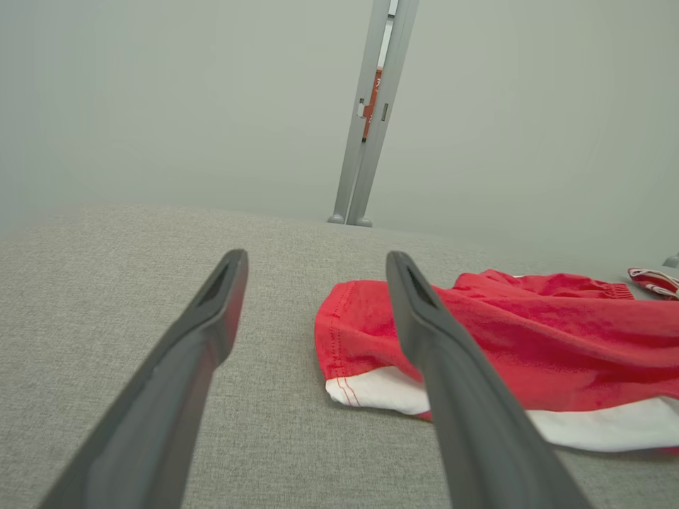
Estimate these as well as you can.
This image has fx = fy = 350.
Which is closer to the camera if you compare pixel x=199, y=65 and pixel x=0, y=425?
[A] pixel x=199, y=65 [B] pixel x=0, y=425
B
Which is closer to the camera if you compare pixel x=468, y=278 and pixel x=466, y=156?
[A] pixel x=466, y=156 [B] pixel x=468, y=278
B
Which is closer to the camera if you compare pixel x=271, y=222 and pixel x=468, y=98?
[A] pixel x=271, y=222 [B] pixel x=468, y=98
A
Where along the depth axis is pixel x=59, y=464, counting from the camera?
[A] 0.119m [B] 0.171m
B
